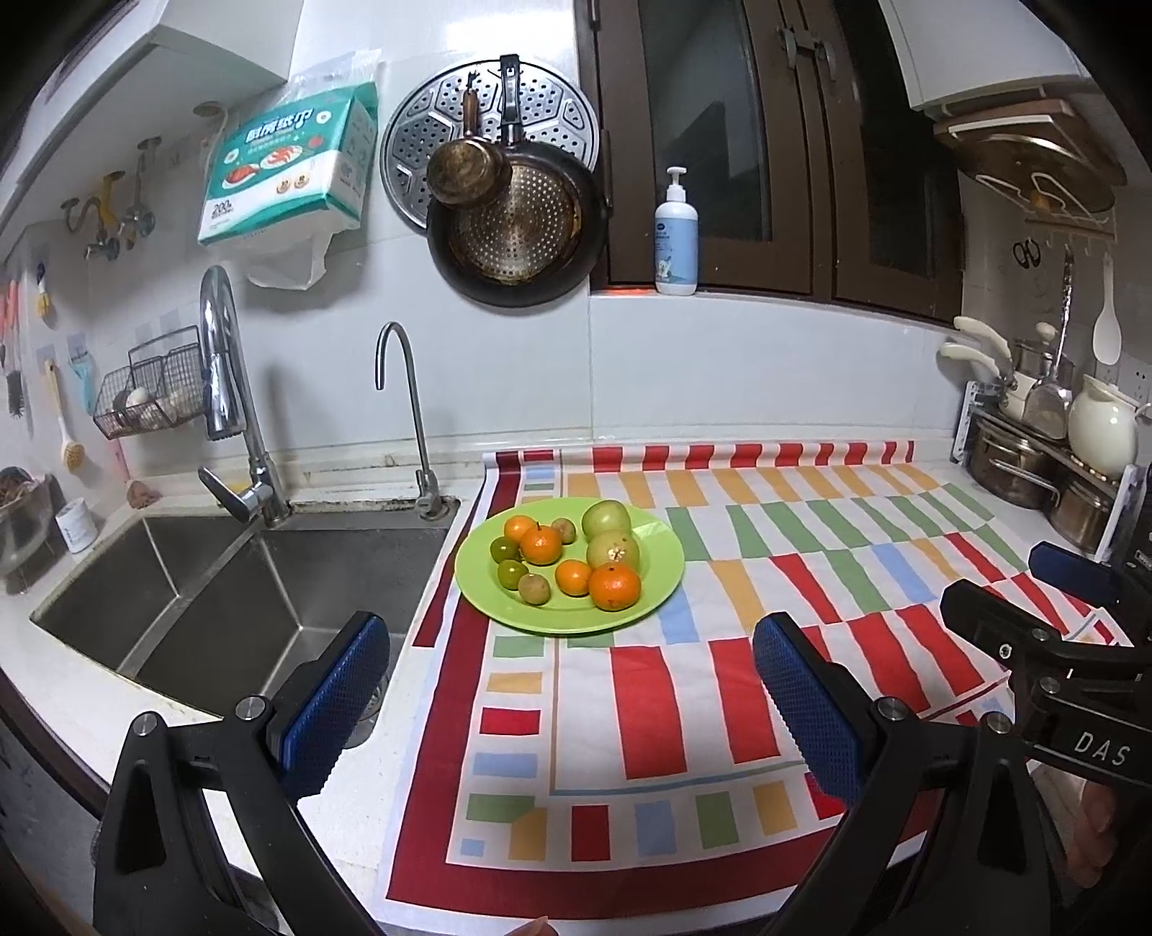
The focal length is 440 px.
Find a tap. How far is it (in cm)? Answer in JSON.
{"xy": [230, 411], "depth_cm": 33.1}
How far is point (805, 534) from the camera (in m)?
0.464
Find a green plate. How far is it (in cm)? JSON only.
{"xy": [566, 615], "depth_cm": 35.5}
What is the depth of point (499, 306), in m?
0.544
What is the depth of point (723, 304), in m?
0.550
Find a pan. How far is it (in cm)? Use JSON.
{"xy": [525, 248], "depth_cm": 47.8}
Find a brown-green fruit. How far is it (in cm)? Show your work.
Location: (618, 547)
Endpoints: (587, 549), (640, 551)
Size in the image = √((640 - 587)² + (551 - 549)²) = 53 px
True size ≈ 4.7 cm
Distance from the camera = focal length × true size / size in the image = 440 × 4.7 / 53 = 39.0 cm
